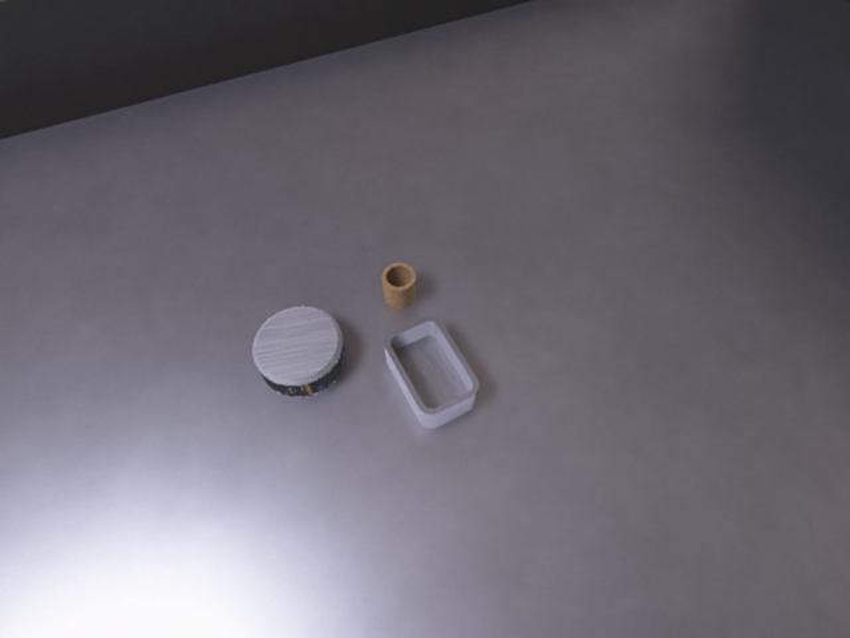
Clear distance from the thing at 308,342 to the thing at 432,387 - 1.6 inches
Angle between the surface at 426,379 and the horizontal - 0°
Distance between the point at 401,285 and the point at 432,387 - 4.7 inches
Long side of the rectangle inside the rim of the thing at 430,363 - 3.3 inches
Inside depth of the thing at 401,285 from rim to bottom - 1.1 inches
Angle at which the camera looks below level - 59°
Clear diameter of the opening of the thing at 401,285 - 1.0 inches
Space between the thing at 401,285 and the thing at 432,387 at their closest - 1.4 inches
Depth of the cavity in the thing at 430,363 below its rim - 1.1 inches
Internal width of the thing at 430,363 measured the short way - 1.9 inches
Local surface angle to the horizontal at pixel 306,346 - 0°
